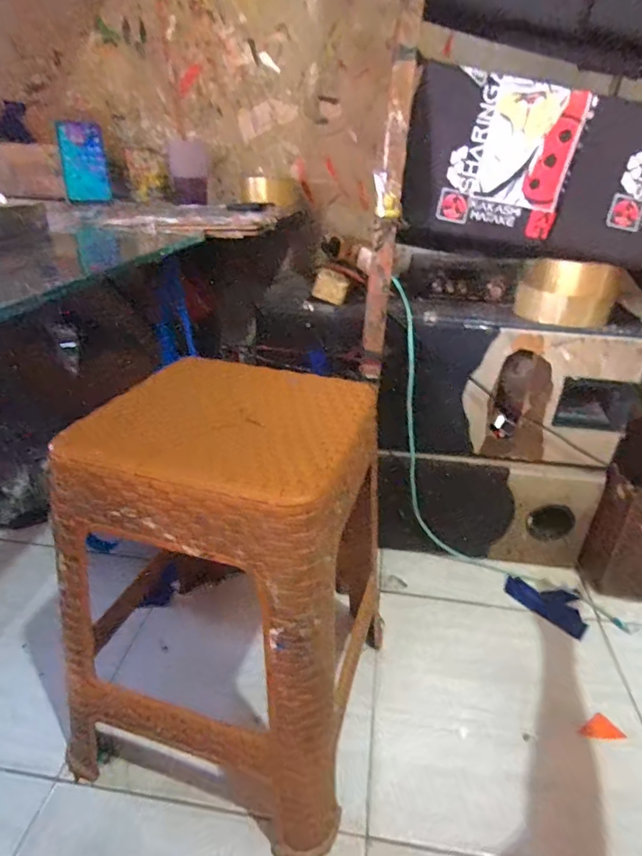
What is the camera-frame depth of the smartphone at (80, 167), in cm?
92.4
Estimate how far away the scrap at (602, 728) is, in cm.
74.8
